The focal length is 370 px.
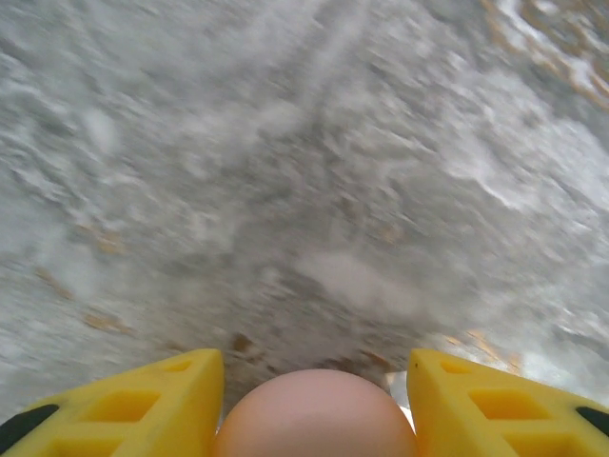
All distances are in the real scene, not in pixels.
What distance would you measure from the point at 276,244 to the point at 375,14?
0.189ft

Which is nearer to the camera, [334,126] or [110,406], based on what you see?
[110,406]

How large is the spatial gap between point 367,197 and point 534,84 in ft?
0.16

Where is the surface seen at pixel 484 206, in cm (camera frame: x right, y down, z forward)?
(4.4, -0.6, 9.3)

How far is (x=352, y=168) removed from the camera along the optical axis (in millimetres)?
89

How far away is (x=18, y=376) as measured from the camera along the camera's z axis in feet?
0.30

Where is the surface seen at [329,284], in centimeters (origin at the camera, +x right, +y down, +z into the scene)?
(0.5, 1.4, 9.3)

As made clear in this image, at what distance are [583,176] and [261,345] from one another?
9.2cm

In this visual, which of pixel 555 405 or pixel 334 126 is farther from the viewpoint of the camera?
pixel 334 126

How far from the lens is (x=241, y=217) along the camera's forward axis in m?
0.09

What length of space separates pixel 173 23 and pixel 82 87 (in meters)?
0.03

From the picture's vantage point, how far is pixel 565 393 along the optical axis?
2.54 inches

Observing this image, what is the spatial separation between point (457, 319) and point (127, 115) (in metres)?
0.10

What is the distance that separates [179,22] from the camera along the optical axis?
3.21 inches

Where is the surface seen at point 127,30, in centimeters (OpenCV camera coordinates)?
(-4.0, -4.3, 8.1)

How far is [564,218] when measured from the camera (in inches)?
3.74

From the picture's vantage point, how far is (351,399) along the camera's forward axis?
0.07 meters

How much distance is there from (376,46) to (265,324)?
0.07 metres

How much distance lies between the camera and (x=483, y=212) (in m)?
0.09

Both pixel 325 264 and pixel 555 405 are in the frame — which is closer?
pixel 555 405

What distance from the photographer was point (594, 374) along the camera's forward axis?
0.10 m
